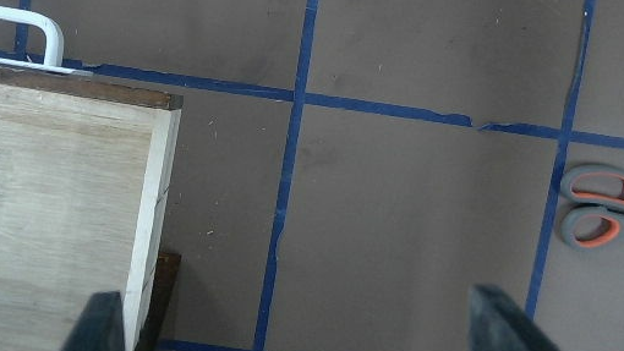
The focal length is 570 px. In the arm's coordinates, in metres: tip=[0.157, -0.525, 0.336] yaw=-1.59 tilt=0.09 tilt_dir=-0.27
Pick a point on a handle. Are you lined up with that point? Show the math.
Handle: at (572, 187)
Going straight down, the gripper lands at: (259, 155)
Offset right in the image ~ 0.277 m
Offset up in the image ~ -0.036 m
Image right, in the arm's axes = (cos(yaw), sin(yaw)) = (cos(-1.59), sin(-1.59)) = (-0.019, -1.000)
Image up, in the arm's axes = (-sin(yaw), cos(yaw)) = (1.000, -0.019)
Move = offset right * image right + offset up * image up = 0.277 * (-0.019, -1.000) + (-0.036) * (1.000, -0.019) = (-0.041, -0.276) m
New position = tip + move = (0.157, -0.525) + (-0.041, -0.276) = (0.116, -0.801) m
Distance to move = sqrt((-0.041)**2 + (-0.276)**2) = 0.279 m
Lined up (within 0.02 m)? 0.279 >= 0.02, so no
